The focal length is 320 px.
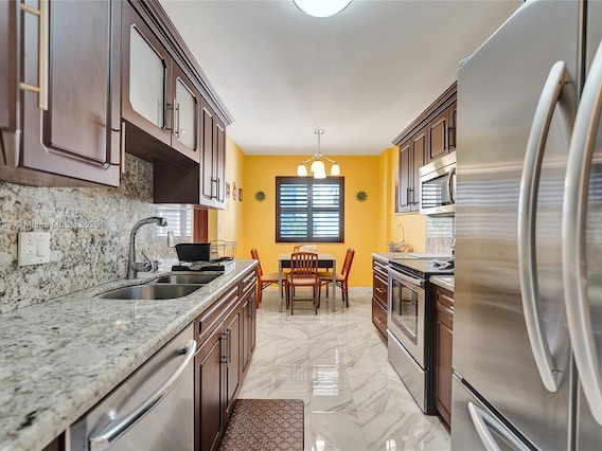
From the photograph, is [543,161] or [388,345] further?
[388,345]

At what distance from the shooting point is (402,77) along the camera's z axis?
277cm

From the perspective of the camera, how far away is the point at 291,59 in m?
2.48

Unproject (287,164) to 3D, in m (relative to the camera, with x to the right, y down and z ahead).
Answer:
(-0.24, -1.14, 6.00)

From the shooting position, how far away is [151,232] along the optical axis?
7.56 ft

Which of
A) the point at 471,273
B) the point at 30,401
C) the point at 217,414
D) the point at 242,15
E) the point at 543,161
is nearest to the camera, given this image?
the point at 30,401

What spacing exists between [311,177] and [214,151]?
3.49m

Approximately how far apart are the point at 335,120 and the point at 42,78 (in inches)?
136

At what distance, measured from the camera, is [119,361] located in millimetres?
734

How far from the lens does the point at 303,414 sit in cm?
208

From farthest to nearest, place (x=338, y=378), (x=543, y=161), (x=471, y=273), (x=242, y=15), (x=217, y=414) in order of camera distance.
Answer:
(x=338, y=378) → (x=242, y=15) → (x=217, y=414) → (x=471, y=273) → (x=543, y=161)

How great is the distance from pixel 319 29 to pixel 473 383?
2120 mm

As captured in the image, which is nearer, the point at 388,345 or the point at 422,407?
the point at 422,407

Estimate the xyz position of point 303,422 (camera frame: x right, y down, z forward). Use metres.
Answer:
(0.02, 1.22, 1.99)

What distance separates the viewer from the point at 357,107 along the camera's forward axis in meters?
3.49

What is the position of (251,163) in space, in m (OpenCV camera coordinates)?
(-0.92, -1.16, 6.01)

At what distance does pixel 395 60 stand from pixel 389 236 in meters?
3.33

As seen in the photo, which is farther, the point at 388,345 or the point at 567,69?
the point at 388,345

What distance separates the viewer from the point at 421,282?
6.88 feet

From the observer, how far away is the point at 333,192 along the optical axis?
20.0 ft

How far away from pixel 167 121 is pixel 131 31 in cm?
44

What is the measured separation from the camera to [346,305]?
486 centimetres

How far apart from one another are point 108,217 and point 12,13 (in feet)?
3.96
